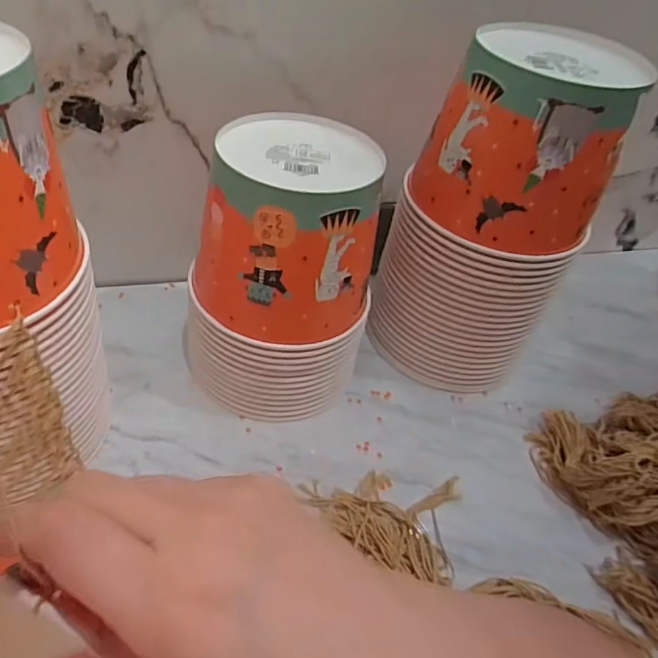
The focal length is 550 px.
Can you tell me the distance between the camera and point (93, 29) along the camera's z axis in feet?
1.372

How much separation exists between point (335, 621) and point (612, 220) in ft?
2.458

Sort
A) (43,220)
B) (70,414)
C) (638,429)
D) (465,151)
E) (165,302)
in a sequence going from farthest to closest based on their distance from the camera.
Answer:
1. (165,302)
2. (638,429)
3. (465,151)
4. (70,414)
5. (43,220)

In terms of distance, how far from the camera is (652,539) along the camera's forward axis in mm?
480

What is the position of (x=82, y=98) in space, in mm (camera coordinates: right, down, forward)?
(-218, -204, 453)

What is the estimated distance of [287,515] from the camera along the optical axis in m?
0.193

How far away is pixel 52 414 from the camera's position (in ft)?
1.195

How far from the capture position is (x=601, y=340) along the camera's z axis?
68.9 centimetres

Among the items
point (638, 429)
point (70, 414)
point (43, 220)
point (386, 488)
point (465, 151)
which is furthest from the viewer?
point (638, 429)

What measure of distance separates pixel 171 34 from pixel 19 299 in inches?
10.92

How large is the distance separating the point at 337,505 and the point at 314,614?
0.286 metres

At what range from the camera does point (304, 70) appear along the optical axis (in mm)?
508

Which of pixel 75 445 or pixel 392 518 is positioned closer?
pixel 75 445

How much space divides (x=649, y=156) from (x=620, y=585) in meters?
0.518

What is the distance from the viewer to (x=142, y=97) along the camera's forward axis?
0.471 metres

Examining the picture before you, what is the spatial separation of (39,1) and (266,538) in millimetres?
438

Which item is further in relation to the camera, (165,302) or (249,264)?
(165,302)

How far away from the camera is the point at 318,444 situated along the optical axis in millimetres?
502

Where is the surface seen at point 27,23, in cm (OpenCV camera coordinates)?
(-24.0, -24.3, 39.7)

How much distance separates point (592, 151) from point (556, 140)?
0.090ft

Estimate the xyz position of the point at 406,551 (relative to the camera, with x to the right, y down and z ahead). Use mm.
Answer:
(54, 165, 439)

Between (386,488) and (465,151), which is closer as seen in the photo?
(465,151)

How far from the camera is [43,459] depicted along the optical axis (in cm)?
38.6
